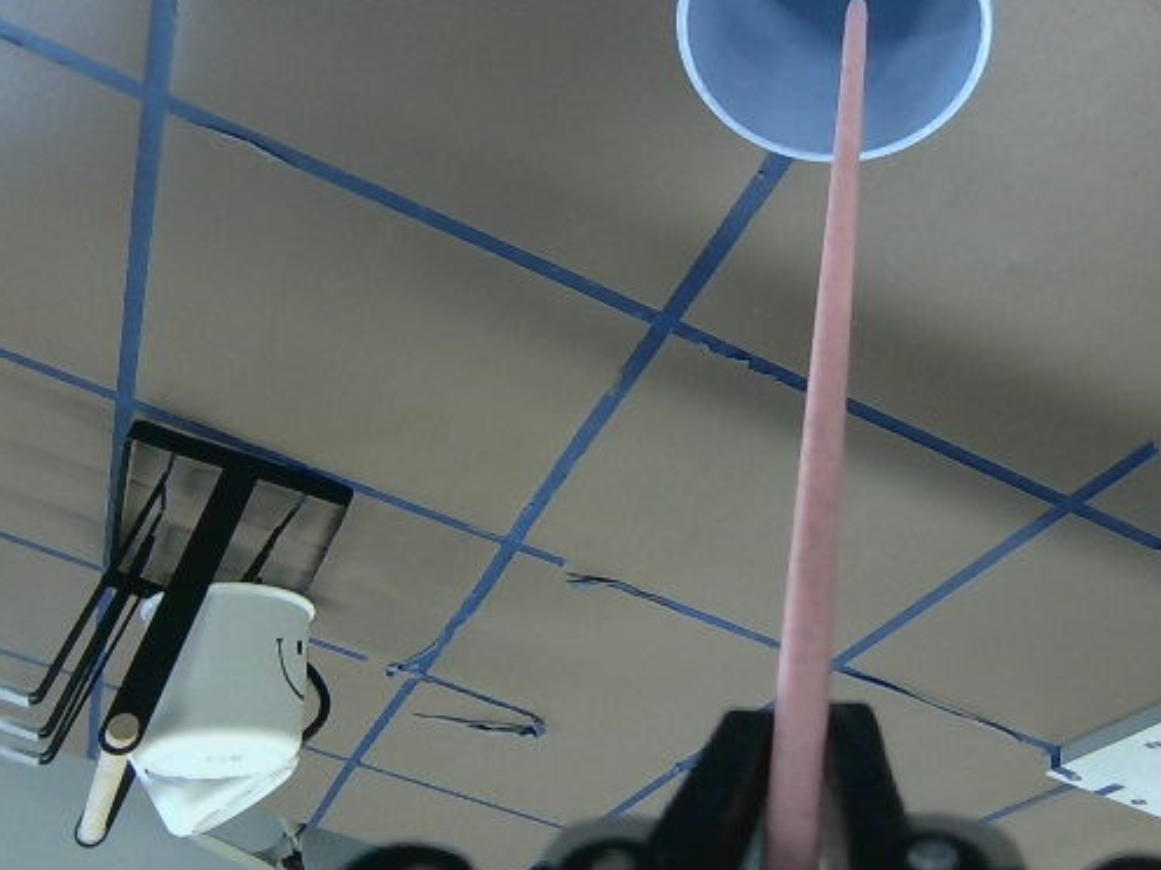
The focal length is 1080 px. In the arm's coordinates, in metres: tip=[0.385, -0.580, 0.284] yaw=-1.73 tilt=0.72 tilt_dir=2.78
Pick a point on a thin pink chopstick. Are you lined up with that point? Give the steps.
Thin pink chopstick: pixel (820, 401)
Going straight down, the gripper lands at: (873, 48)
Offset right in the picture: about -0.001 m
Offset up in the picture: about 0.020 m, ignoring height (the point only appears below the landing spot because of the viewpoint)
Picture right, in the arm's axes = (cos(yaw), sin(yaw)) = (cos(-1.73), sin(-1.73)) = (-0.159, -0.987)
Picture up, in the arm's axes = (-sin(yaw), cos(yaw)) = (0.987, -0.159)
Move = offset right * picture right + offset up * picture up = -0.001 * (-0.159, -0.987) + 0.020 * (0.987, -0.159) = (0.020, -0.002) m
New position = tip + move = (0.385, -0.580) + (0.020, -0.002) = (0.405, -0.582) m
Length of the move = sqrt(0.020^2 + (-0.002)^2) = 0.02010 m
Lined up (within 0.02 m)? 0.02010 >= 0.02, so no
